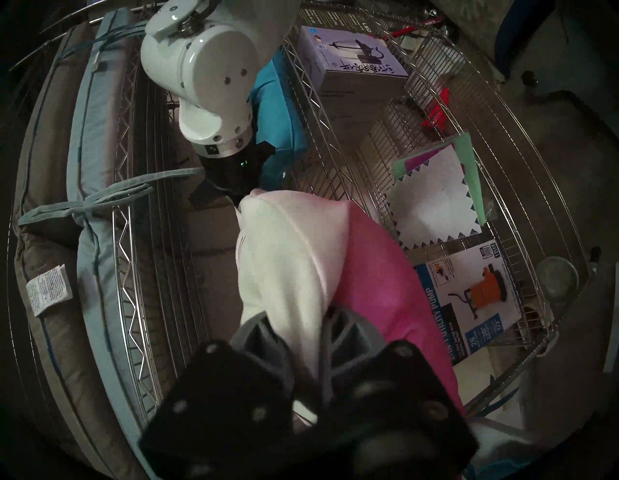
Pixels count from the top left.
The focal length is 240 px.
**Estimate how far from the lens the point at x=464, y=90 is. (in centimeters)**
91.0 cm

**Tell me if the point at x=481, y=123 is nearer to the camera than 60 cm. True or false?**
false

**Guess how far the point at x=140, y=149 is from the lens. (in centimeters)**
46.3 cm

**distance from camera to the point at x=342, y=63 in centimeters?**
58.3 cm

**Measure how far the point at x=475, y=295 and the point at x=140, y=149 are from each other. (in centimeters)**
77.2 cm

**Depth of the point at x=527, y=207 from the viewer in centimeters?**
77.6 cm

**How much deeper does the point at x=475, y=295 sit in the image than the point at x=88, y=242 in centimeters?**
14.5 cm

